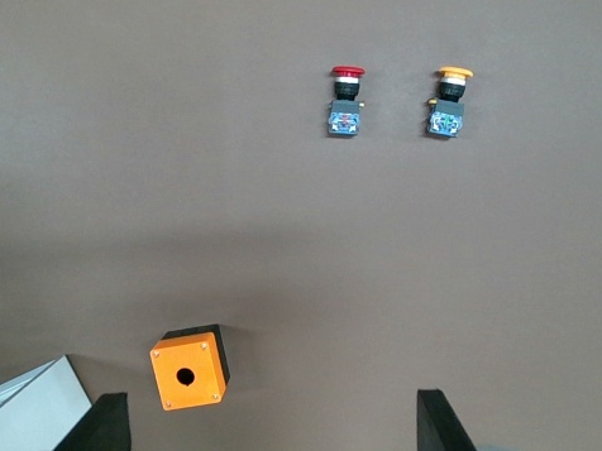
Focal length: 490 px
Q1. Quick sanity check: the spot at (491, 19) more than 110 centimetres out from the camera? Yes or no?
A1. No

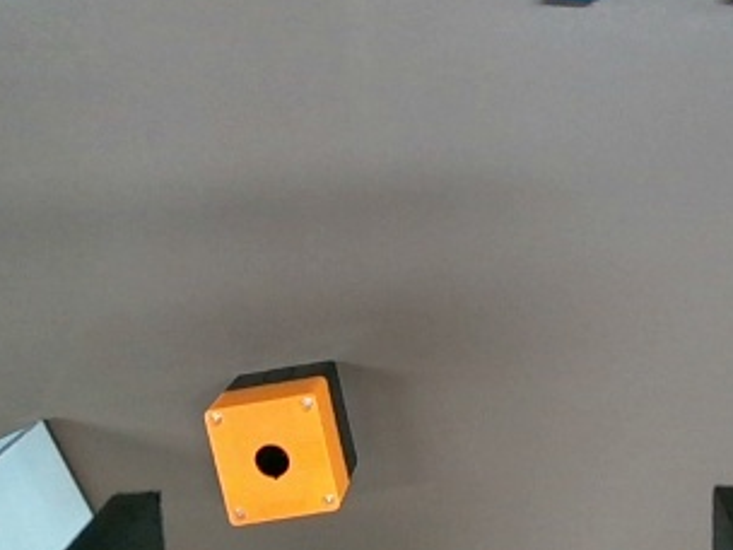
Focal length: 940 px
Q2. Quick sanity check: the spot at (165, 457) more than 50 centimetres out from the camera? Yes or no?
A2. Yes

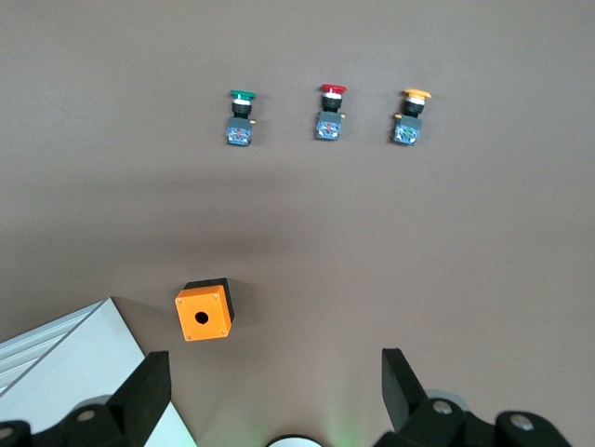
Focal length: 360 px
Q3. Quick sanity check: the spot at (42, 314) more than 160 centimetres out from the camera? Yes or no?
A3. No

